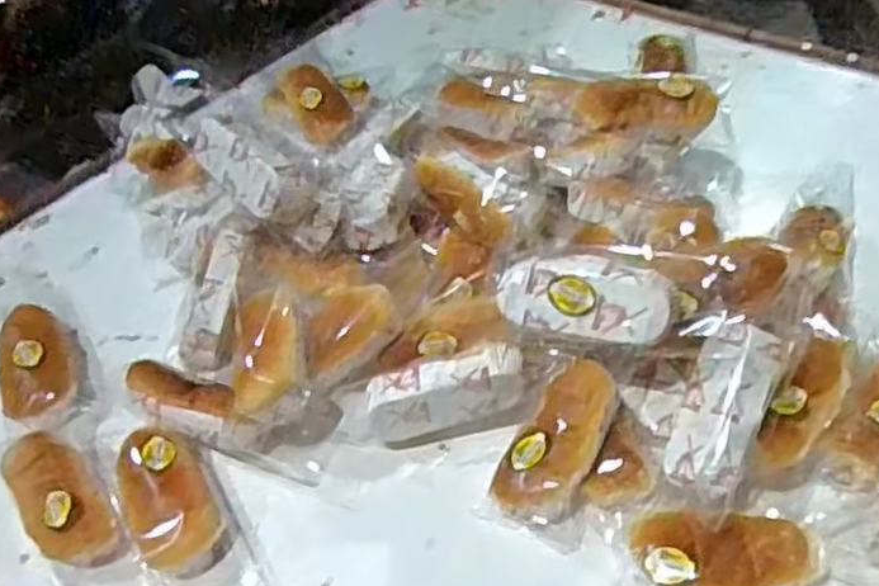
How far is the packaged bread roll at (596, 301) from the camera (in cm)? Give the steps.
Endpoints: (496, 285), (674, 310)
Physical size ≈ 14.6 cm
Size in the image = sqrt((674 - 496)^2 + (310 - 285)^2) = 180 px
Focal length ≈ 850 px
Depth = focal length * physical size / size in the image = 850 * 14.6 / 180 = 68.9 cm
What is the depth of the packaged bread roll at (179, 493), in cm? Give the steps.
Endpoints: (144, 428), (193, 576)
Physical size ≈ 13.4 cm
Size in the image = sqrt((193 - 144)^2 + (576 - 428)^2) = 156 px
Depth = focal length * physical size / size in the image = 850 * 13.4 / 156 = 73.0 cm
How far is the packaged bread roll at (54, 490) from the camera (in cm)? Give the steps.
Endpoints: (27, 433), (94, 566)
Physical size ≈ 12.9 cm
Size in the image = sqrt((94 - 27)^2 + (566 - 433)^2) = 149 px
Depth = focal length * physical size / size in the image = 850 * 12.9 / 149 = 73.6 cm
